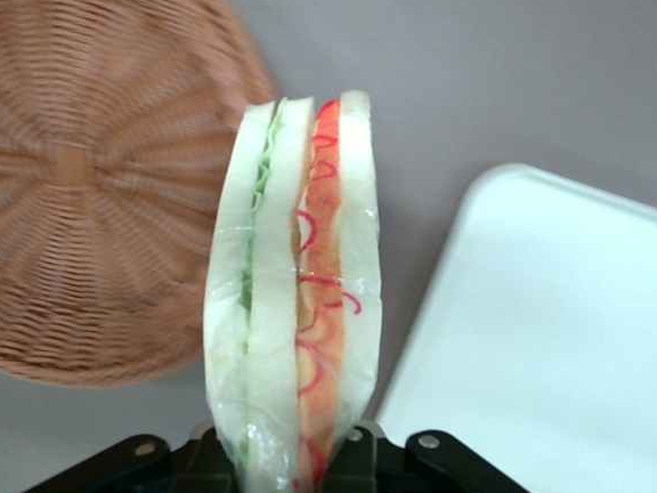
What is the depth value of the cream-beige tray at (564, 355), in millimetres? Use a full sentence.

The camera sees the cream-beige tray at (564, 355) at a depth of 341 millimetres.

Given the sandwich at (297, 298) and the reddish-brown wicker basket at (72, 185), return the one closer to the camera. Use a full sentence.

For the sandwich at (297, 298) versus the reddish-brown wicker basket at (72, 185), closer to the camera is the sandwich.

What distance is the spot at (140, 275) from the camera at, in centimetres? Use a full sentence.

From the viewpoint of this photo, the spot at (140, 275) is 32.1 centimetres away.

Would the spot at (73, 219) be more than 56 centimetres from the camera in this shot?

no

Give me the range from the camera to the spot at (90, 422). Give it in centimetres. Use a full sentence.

Relative to the camera, the spot at (90, 422) sits at a depth of 36.9 centimetres.

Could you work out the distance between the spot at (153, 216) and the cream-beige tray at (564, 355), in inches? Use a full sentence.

The Euclidean distance from the spot at (153, 216) to the cream-beige tray at (564, 355) measures 12.8 inches.

